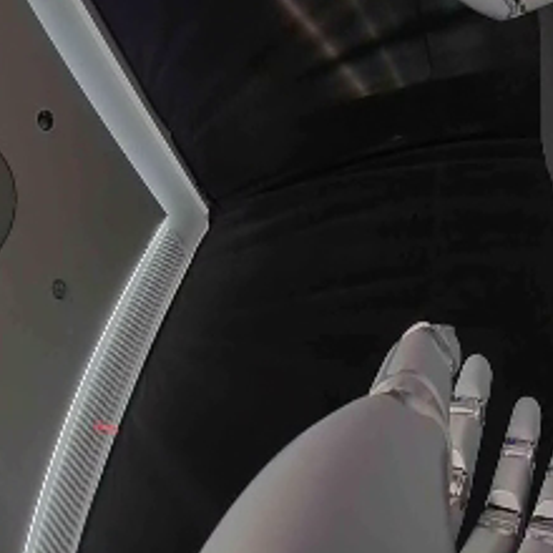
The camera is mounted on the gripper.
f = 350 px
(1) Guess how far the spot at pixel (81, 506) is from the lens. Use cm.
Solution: 114.0cm
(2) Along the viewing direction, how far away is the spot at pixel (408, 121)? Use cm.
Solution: 130.5cm
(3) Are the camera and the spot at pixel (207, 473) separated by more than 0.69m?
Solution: yes
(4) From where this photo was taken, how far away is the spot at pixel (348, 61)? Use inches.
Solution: 49.0in
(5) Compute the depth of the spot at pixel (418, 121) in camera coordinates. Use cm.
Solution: 129.0cm
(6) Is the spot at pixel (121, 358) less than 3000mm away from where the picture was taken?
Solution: yes
